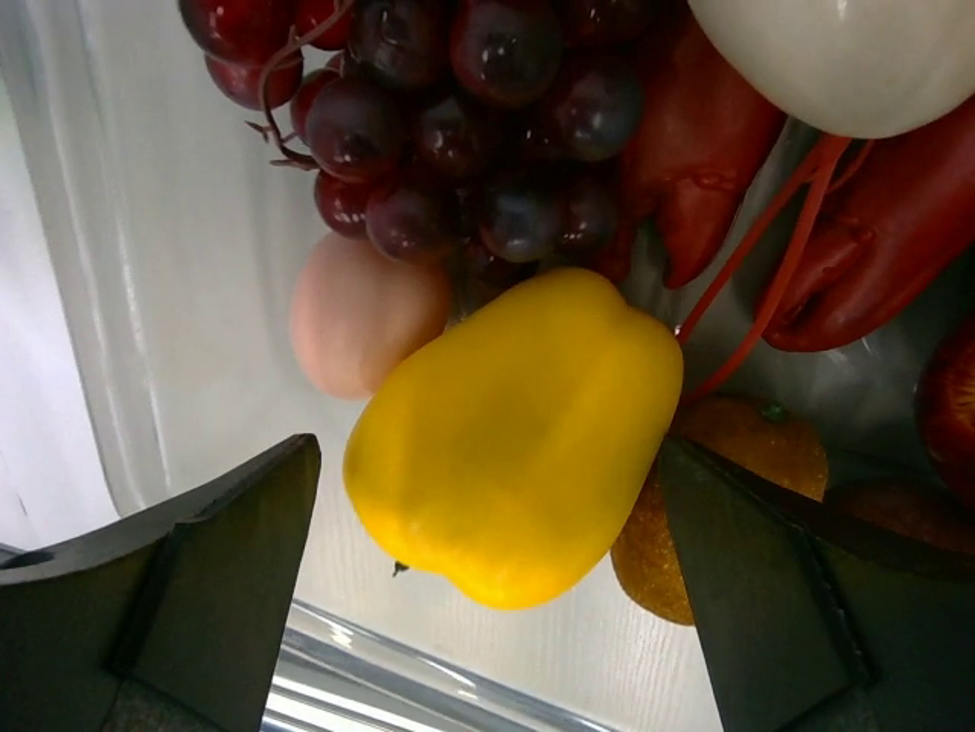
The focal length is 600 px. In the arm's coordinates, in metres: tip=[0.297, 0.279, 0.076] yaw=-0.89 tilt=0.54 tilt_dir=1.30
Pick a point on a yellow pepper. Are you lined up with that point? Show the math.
Yellow pepper: pixel (503, 450)
Going straight down, the gripper lands at: (486, 450)
Offset right in the picture ≈ 0.008 m
Offset up in the picture ≈ 0.007 m
Picture right, in the arm's axes = (cos(yaw), sin(yaw)) = (cos(-0.89), sin(-0.89)) = (0.629, -0.777)
Picture up, in the arm's axes = (-sin(yaw), cos(yaw)) = (0.777, 0.629)
Move = offset right × picture right + offset up × picture up = 0.008 × (0.629, -0.777) + 0.007 × (0.777, 0.629) = (0.010, -0.002) m
Goal = tip + move = (0.297, 0.279) + (0.010, -0.002) = (0.307, 0.277) m
Length of the move = √(0.010² + (-0.002)²) = 0.010 m
Lined up (within 0.02 m)? 0.010 < 0.02, so yes
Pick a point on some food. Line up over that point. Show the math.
Food: pixel (773, 443)
Going straight down, the gripper lands at: (486, 450)
Offset right in the picture ≈ 0.068 m
Offset up in the picture ≈ 0.000 m
Picture right, in the arm's axes = (cos(yaw), sin(yaw)) = (cos(-0.89), sin(-0.89)) = (0.629, -0.777)
Picture up, in the arm's axes = (-sin(yaw), cos(yaw)) = (0.777, 0.629)
Move = offset right × picture right + offset up × picture up = 0.068 × (0.629, -0.777) + 0.000 × (0.777, 0.629) = (0.043, -0.053) m
Goal = tip + move = (0.297, 0.279) + (0.043, -0.053) = (0.340, 0.226) m
Length of the move = √(0.043² + (-0.053)²) = 0.068 m
Lined up to begin with (within 0.02 m)? 0.068 ≥ 0.02, so no
